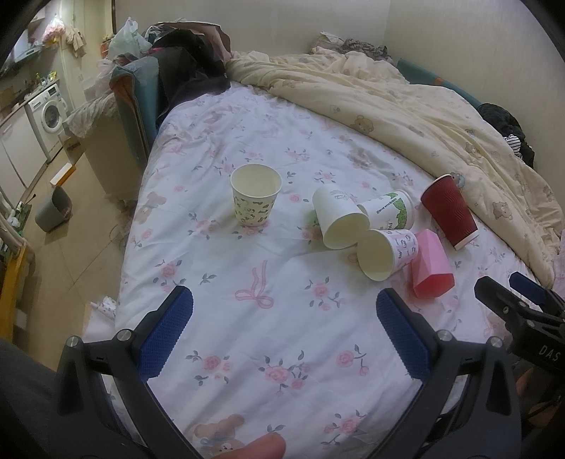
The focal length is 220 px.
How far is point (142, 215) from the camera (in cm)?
28.8
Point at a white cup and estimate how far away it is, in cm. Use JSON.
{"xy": [256, 184], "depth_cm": 28.3}
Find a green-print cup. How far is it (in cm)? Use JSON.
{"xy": [391, 211], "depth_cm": 29.0}
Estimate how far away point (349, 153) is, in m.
0.477
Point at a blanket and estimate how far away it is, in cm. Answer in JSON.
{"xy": [430, 125], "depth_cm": 52.8}
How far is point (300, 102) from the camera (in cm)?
60.5
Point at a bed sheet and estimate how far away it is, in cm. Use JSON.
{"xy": [283, 346], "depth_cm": 21.5}
